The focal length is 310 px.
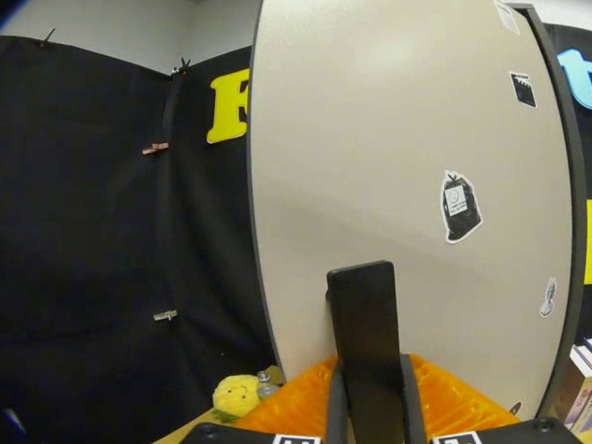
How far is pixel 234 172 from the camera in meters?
0.953

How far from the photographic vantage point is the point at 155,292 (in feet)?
3.145

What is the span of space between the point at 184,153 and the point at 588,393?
132.3cm

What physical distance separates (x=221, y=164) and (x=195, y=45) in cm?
68.5

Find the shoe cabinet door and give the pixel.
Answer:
[389, 160]

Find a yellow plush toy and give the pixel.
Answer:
(237, 394)

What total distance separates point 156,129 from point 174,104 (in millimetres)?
128

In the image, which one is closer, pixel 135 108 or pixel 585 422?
pixel 585 422

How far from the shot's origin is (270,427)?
81 millimetres

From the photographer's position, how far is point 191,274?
1005 millimetres

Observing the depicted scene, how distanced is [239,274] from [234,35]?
100.5 centimetres

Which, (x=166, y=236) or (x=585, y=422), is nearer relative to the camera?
(x=585, y=422)

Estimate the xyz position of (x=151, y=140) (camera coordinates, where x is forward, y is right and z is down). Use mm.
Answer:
(1013, -557, -334)

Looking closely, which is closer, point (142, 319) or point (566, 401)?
point (566, 401)

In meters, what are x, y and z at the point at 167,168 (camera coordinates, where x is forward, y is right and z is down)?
(1.024, -0.471, -0.213)

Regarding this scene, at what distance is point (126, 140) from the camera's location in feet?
3.058

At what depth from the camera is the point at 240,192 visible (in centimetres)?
94.5

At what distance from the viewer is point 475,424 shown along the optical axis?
0.211ft

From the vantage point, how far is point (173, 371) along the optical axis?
0.922 metres
